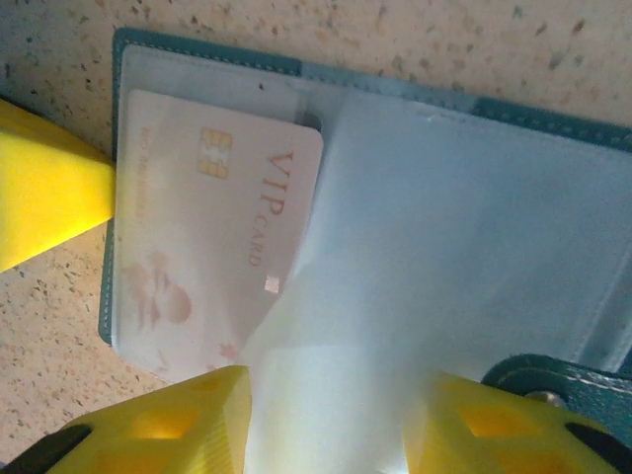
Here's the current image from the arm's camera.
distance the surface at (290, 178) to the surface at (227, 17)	45mm
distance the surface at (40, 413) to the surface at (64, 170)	135mm
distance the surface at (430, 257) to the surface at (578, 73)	50mm
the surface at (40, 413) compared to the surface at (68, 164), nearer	The surface at (68, 164)
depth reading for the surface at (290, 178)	102mm
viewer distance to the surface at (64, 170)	97mm
